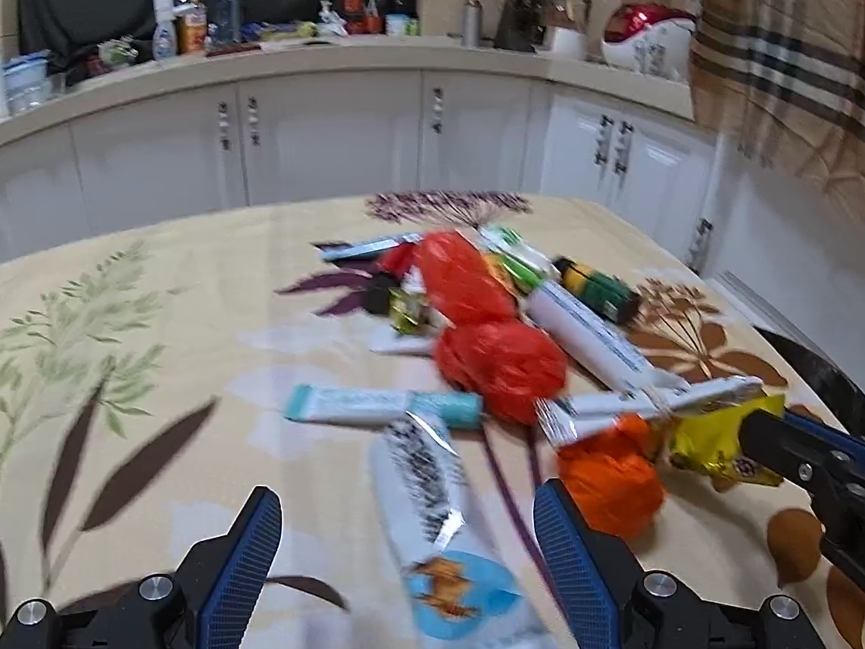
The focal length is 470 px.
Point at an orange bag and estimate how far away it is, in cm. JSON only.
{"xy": [608, 475], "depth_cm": 15.2}
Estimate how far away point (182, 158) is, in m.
0.929
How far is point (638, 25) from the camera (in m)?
0.816
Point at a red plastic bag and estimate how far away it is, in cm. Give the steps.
Pixel: (511, 362)
Opposite edges: (478, 392), (528, 326)
Size in the image = sqrt((528 - 478)^2 + (392 - 326)^2) = 83 px
True size: about 3.7 cm
Distance = focal length * true size / size in the image = 470 * 3.7 / 83 = 21.0 cm
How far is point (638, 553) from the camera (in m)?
0.157
